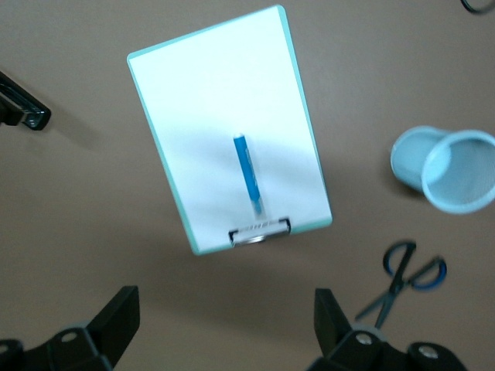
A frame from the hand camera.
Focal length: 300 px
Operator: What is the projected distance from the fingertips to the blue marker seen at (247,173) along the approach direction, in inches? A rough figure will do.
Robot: roughly 11in
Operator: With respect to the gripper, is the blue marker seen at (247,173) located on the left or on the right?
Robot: right
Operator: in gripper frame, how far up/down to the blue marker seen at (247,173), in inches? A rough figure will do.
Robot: 2in up
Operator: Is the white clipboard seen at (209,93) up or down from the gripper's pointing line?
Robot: up
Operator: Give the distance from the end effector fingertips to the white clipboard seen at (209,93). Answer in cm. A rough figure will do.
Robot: roughly 32cm
